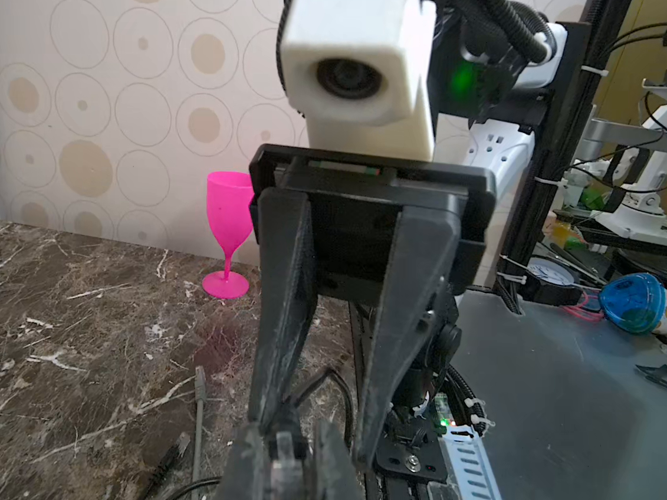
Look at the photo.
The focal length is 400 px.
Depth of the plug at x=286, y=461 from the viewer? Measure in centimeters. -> Somewhere near 8.9 cm.
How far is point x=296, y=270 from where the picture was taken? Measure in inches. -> 5.8 in, roughly.
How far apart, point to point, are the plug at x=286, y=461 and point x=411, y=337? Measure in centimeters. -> It's about 6.1 cm.
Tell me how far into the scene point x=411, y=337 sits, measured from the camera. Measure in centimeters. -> Maybe 13.6 cm.
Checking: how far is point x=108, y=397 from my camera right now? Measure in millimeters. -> 402 mm, roughly.
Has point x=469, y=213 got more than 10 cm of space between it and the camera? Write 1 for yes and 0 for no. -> 1
